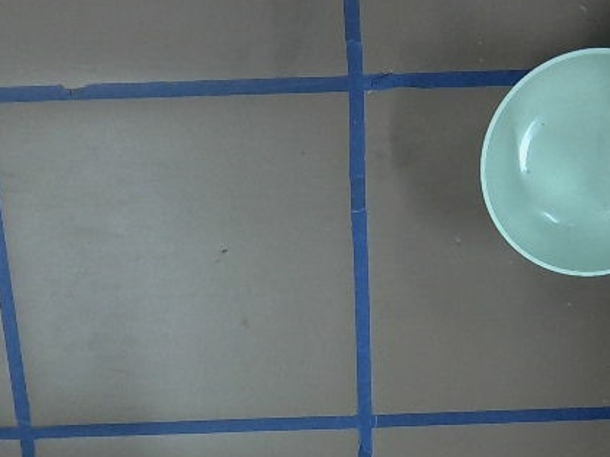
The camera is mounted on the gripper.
From the lens, the spot at pixel (12, 112) is about 18.2 inches away.
The spot at pixel (406, 95) and the spot at pixel (540, 325) are 7.3 inches apart.
From where the picture was taken, the spot at pixel (406, 95) is about 17.3 inches away.
The camera sees the spot at pixel (415, 441) at a depth of 19.1 inches.
